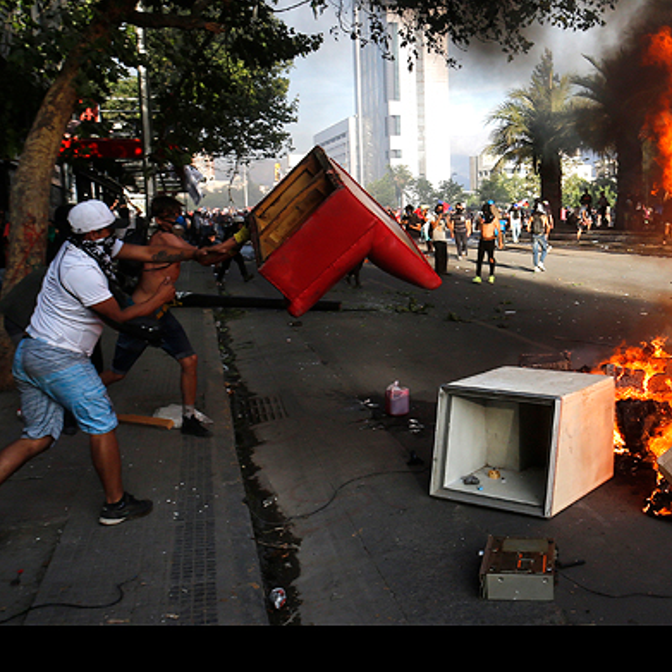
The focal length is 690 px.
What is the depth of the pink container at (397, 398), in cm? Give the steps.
Opposite edges: (397, 381), (397, 416)
Real size ~ 31.3 cm
Apparent size = 416 - 381 = 35 px
Depth = focal length * real size / apparent size = 690 * 31.3 / 35 = 617.1 cm
